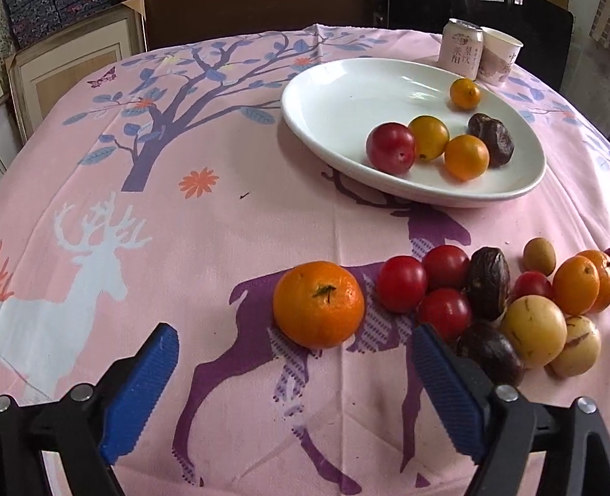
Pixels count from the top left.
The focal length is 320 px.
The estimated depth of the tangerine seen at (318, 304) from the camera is 0.142 metres.
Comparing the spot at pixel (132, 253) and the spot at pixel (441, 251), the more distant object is the spot at pixel (132, 253).
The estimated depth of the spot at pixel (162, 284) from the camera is 0.187 metres.
